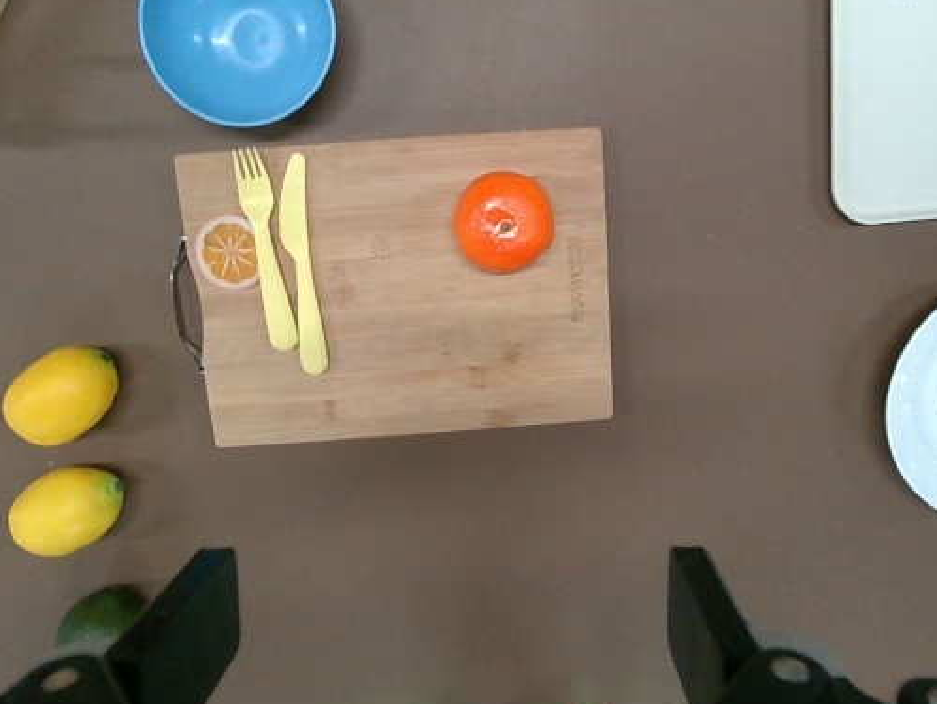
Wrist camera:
The orange near <502, 217>: lateral and vertical shift needed to align the TCP? No need to be exact. 0 inches right, 3 inches up
Left or right: where is the cutting board near <443, 344> relative to the jaws? Left
Robot self-check: advance 10 inches in gripper direction; still short of the cutting board near <443, 344>? Yes
